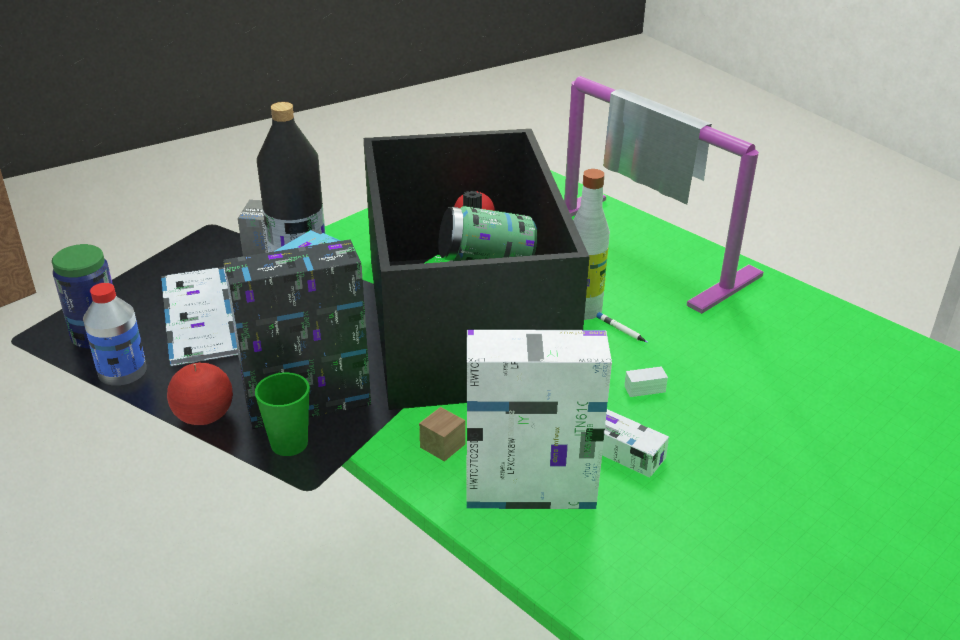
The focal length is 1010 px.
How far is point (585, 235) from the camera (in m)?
1.456
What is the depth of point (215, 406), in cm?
129.7
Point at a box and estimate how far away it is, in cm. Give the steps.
Location: (302, 323)
Edge pixels: (237, 344), (365, 323)
Size in the image = sqrt((365 - 237)^2 + (344 - 323)^2) = 130 px
Actual size: about 15.9 cm
Depth = focal length * actual size / size in the image = 1010 * 15.9 / 130 = 123.5 cm
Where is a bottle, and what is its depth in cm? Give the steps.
Location: (114, 337)
Edge pixels: (100, 283), (125, 383)
Size in the image = sqrt((125 - 100)^2 + (383 - 283)^2) = 103 px
Actual size: about 14.5 cm
Depth = focal length * actual size / size in the image = 1010 * 14.5 / 103 = 142.2 cm
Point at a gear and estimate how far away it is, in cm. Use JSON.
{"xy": [472, 199], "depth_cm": 149.2}
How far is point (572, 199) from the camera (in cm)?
177.7
